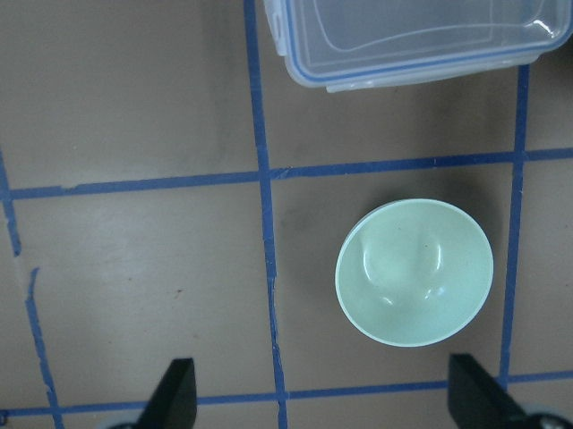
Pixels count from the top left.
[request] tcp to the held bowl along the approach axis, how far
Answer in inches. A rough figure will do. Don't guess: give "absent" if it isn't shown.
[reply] absent
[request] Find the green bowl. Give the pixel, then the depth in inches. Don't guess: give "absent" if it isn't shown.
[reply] (x=414, y=273), 16 inches
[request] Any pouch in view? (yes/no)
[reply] No
